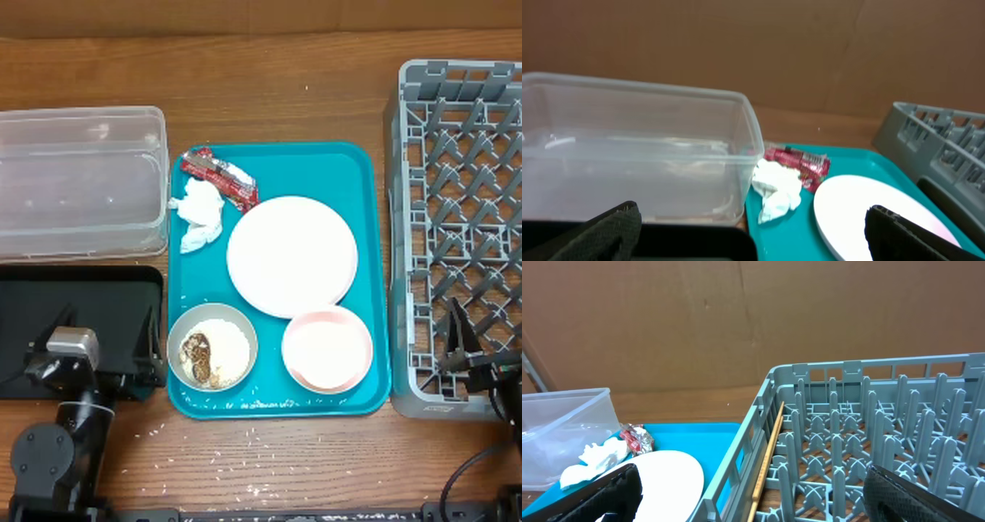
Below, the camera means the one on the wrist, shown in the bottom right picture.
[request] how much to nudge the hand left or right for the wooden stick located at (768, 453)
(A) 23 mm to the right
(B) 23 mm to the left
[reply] A
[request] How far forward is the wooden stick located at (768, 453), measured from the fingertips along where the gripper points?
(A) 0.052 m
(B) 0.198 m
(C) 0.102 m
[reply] B
